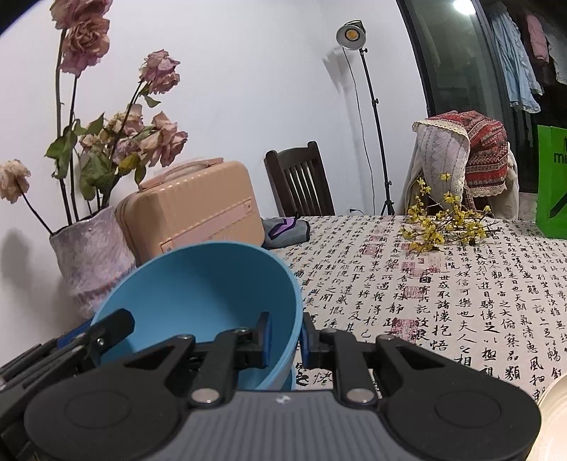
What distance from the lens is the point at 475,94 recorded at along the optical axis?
1.315 m

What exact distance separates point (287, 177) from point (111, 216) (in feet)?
2.649

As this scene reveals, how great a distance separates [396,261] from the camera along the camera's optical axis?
507 mm

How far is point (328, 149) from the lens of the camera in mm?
1467

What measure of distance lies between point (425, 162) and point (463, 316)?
0.940 m

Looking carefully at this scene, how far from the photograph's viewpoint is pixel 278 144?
1045mm

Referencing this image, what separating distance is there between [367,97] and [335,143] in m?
0.476

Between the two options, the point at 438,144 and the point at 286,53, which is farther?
the point at 286,53

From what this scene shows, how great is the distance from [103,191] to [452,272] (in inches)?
23.90

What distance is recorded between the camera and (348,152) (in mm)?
1758

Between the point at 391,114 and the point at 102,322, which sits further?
the point at 391,114

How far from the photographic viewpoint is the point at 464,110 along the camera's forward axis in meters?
1.435

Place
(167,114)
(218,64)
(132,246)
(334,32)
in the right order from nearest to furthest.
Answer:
(132,246) → (167,114) → (218,64) → (334,32)

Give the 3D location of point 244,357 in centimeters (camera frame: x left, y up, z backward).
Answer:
(1.5, -3.8, -9.3)

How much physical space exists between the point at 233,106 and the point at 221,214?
1.667ft

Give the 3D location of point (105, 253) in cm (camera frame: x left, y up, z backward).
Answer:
(26.9, 0.5, -33.2)

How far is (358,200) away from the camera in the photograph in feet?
6.404

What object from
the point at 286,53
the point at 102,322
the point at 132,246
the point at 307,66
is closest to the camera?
the point at 102,322

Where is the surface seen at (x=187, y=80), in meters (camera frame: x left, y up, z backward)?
(0.298, 0.544, -0.644)

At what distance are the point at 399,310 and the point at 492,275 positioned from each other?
0.210 m

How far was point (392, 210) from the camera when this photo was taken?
180.0 cm

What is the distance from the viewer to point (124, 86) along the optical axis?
469 mm

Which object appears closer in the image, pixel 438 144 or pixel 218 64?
pixel 218 64
